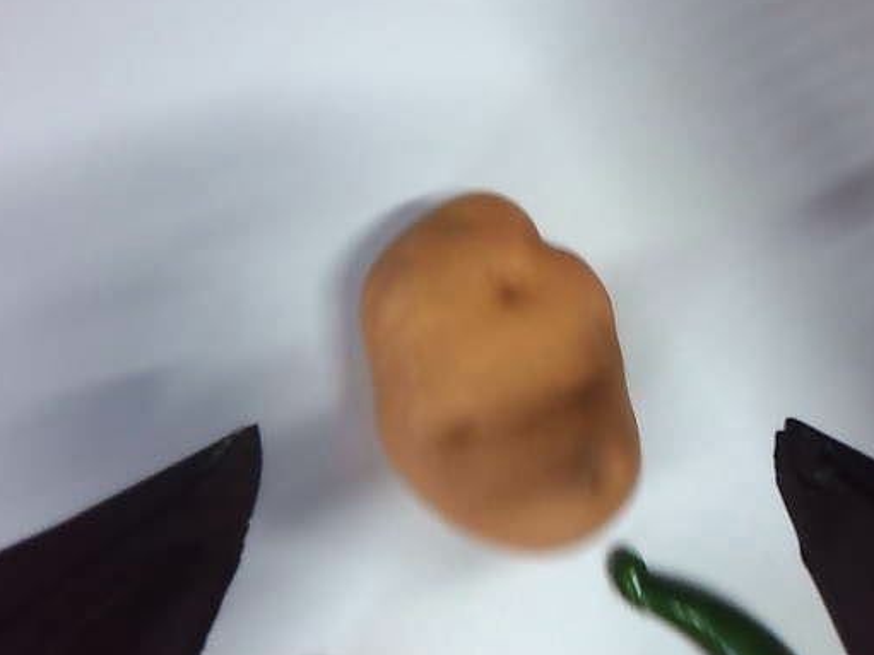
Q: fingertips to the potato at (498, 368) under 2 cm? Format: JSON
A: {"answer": false}
